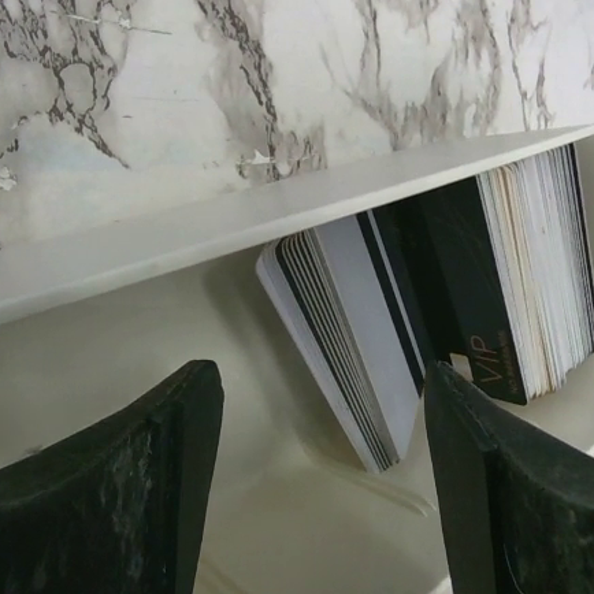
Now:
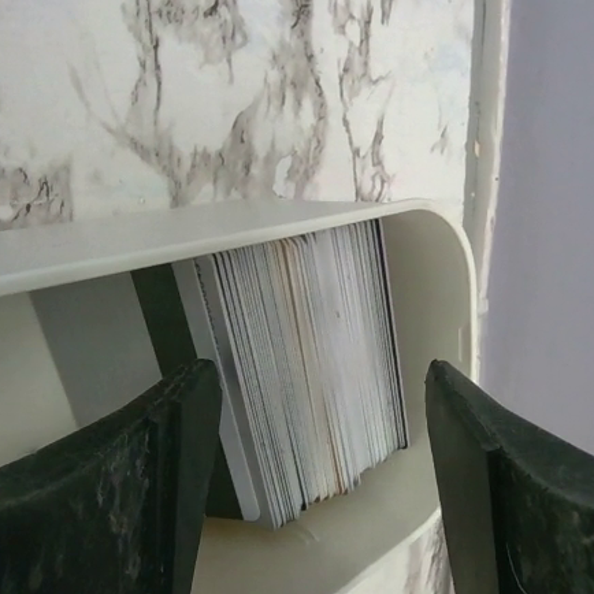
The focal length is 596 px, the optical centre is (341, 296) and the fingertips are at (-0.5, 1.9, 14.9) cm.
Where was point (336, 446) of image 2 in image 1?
[546, 347]
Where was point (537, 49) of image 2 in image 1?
out of view
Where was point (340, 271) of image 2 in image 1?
[543, 192]
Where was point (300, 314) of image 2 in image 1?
[516, 230]
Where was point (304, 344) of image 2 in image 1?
[520, 256]
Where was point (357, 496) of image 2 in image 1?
[565, 394]
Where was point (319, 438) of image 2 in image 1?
[534, 339]
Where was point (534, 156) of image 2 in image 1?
out of view
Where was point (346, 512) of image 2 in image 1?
[559, 407]
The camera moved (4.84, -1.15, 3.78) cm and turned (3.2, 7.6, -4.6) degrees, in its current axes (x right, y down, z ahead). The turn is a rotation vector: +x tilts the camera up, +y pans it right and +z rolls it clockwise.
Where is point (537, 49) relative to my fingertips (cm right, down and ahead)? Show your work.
Same point in image 1: out of view, so can't triangulate
Estimated depth ≈ 32.8 cm
Right of the camera ≈ 10.9 cm
Down from the camera ≈ -13.7 cm
From the fingertips = (right, down, depth) - fingertips = (10.9, -13.7, 32.8) - (-0.5, 1.9, 14.9) = (11.4, -15.6, 17.9) cm
If I closed now, would that point be between the fingertips? no
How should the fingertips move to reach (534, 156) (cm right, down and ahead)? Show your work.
Same point in image 1: out of view, so can't triangulate
Estimated depth ≈ 33.8 cm
Right of the camera = (x - centre x) * depth / focal length = (534 - 341) * 33.8 / 596 = 10.9 cm
Down from the camera = (y - centre y) * depth / focal length = (156 - 296) * 33.8 / 596 = -7.9 cm
From the fingertips = (right, down, depth) - fingertips = (10.9, -7.9, 33.8) - (-0.5, 1.9, 14.9) = (11.4, -9.8, 18.9) cm
If I closed now, would that point be between the fingertips? no
